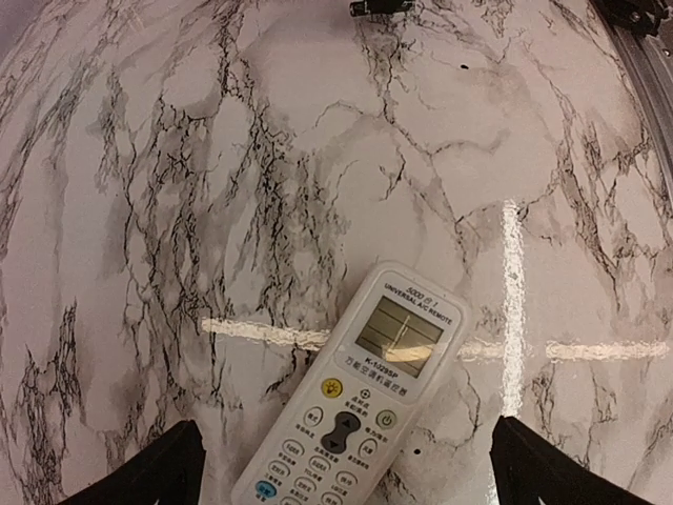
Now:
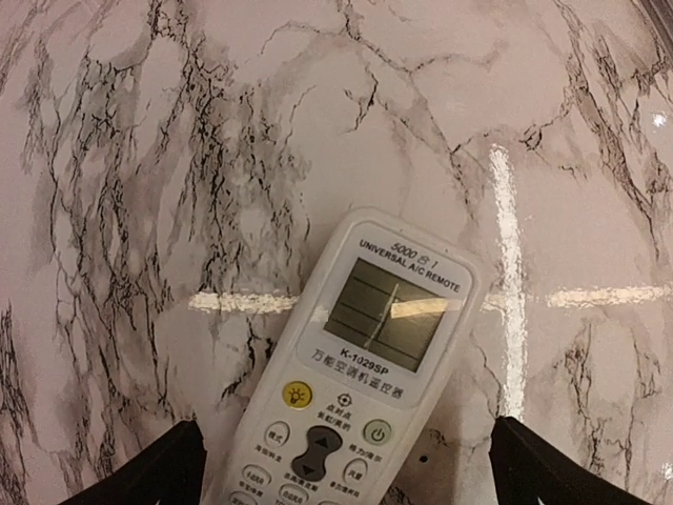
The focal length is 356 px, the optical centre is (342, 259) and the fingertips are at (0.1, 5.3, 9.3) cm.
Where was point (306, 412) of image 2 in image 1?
[337, 401]
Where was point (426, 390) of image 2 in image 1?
[423, 391]
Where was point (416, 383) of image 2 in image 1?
[417, 386]
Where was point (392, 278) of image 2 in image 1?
[405, 311]
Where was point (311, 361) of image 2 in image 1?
[344, 364]
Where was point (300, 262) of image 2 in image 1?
[337, 296]
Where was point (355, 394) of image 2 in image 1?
[373, 390]
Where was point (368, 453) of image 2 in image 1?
[378, 435]
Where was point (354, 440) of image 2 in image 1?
[369, 424]
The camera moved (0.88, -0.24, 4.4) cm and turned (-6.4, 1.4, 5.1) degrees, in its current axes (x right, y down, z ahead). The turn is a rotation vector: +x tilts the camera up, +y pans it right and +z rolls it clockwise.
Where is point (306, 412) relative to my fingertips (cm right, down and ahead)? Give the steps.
In image 1: (337, 401)
Lens distortion: small
Without the rotation = (337, 401) rotated by (6.4, -1.4, -5.1) degrees = (339, 357)
Shift in y = 357 - 412 = -55 px
Pixels from centre = 357 - 259 = 98 px
Depth = (focal length * move down - pixels from centre * move ahead) / shift = (356 * (-0.24) - 98 * 4.4) / (-55) = (-85.44 - 431.2) / (-55) = -516.64 / (-55) = 9.4 cm
Right of the camera: about -1.0 cm
Down from the camera: about 4.3 cm
From the fingertips = (right, down, depth) - fingertips = (-1.0, 4.3, 9.4) - (0.1, 5.3, 9.3) = (-1.1, -1.0, 0.1) cm
Would the fingertips close on that exact spot? yes
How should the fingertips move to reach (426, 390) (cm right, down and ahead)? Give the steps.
In image 1: (423, 391)
Lens distortion: small
Without the rotation = (423, 391) rotated by (6.4, -1.4, -5.1) degrees = (421, 340)
Shift in y = 340 - 390 = -50 px
Pixels from centre = 340 - 259 = 81 px
Depth = (focal length * move down - pixels from centre * move ahead) / shift = (356 * (-0.24) - 81 * 4.4) / (-50) = (-85.44 - 356.4) / (-50) = -441.84 / (-50) = 8.8 cm
Right of the camera: about 2.2 cm
Down from the camera: about 3.5 cm
From the fingertips = (right, down, depth) - fingertips = (2.2, 3.5, 8.8) - (0.1, 5.3, 9.3) = (2.1, -1.8, -0.5) cm
Would the fingertips close on that exact spot? no
